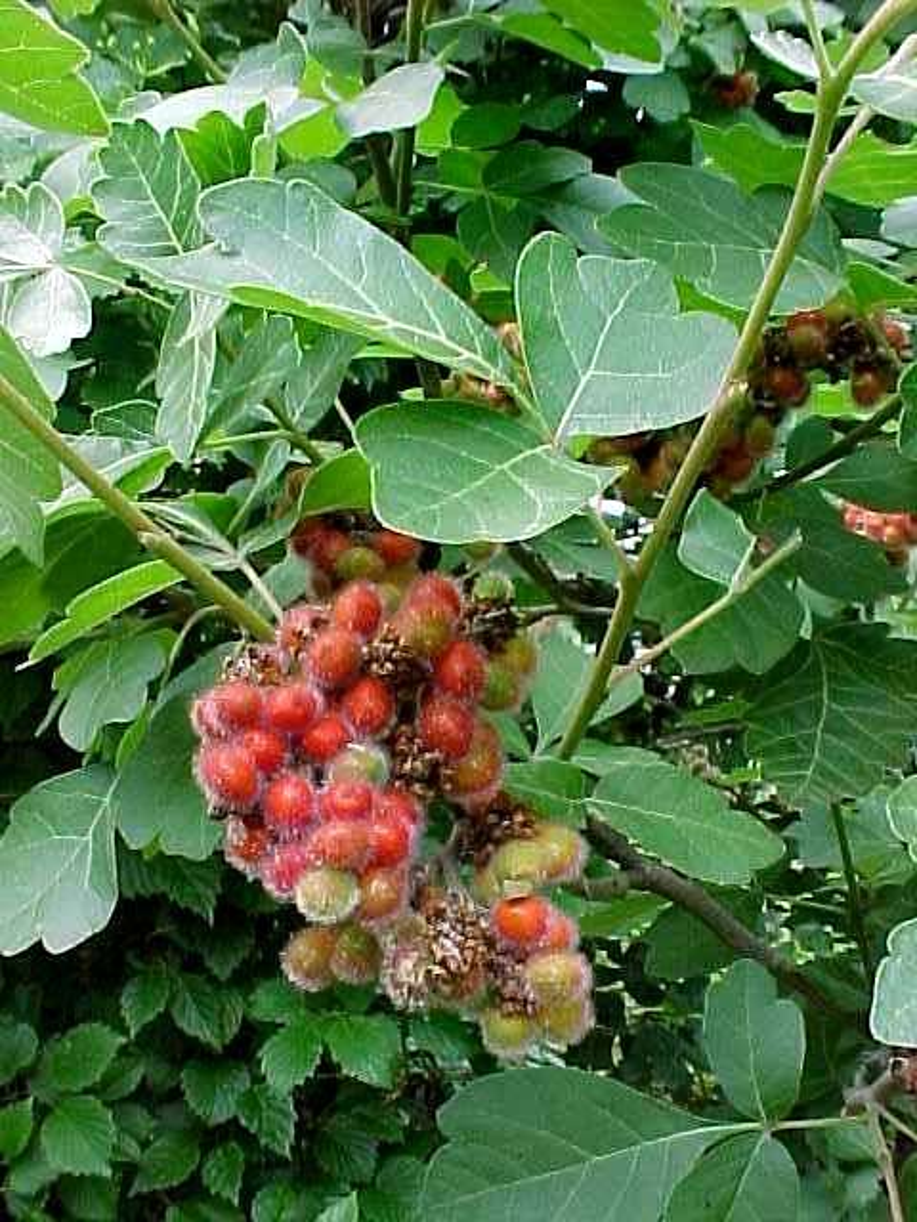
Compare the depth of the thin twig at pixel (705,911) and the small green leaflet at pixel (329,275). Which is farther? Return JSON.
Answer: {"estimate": "thin twig"}
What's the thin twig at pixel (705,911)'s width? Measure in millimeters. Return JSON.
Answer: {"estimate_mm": 4}
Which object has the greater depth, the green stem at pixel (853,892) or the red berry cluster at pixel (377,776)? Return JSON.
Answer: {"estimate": "green stem"}
